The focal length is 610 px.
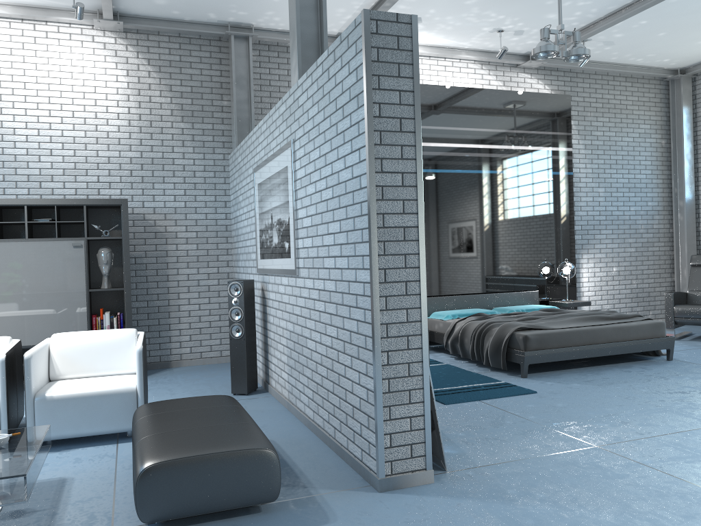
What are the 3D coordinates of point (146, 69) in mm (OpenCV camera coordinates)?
(-2368, -2241, 7035)

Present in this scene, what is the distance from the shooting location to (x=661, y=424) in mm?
4174

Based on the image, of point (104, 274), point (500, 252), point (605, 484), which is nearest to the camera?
point (605, 484)

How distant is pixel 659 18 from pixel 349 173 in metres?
6.01

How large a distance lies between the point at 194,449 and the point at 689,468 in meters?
2.65

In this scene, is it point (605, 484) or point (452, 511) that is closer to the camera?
point (452, 511)

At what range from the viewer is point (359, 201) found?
10.8ft

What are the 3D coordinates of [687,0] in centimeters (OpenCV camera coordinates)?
(381, -297, 687)

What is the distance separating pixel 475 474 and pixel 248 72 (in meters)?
5.51

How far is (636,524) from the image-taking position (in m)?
2.69

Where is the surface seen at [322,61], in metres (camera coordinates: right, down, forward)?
(-0.18, -1.27, 3.81)

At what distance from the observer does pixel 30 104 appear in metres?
6.62

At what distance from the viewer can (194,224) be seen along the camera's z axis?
7216mm

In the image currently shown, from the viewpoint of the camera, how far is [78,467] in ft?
12.1

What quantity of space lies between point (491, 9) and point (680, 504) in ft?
18.8

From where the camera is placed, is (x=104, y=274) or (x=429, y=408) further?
(x=104, y=274)

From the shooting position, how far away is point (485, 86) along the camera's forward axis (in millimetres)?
8600

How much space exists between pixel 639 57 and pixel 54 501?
30.1 feet

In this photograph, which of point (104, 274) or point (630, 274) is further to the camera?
point (630, 274)

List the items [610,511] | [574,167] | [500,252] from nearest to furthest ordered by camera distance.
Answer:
[610,511], [500,252], [574,167]

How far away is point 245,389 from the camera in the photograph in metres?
5.50

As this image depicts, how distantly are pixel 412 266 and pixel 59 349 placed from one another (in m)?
3.00

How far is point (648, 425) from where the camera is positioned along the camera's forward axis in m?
4.17
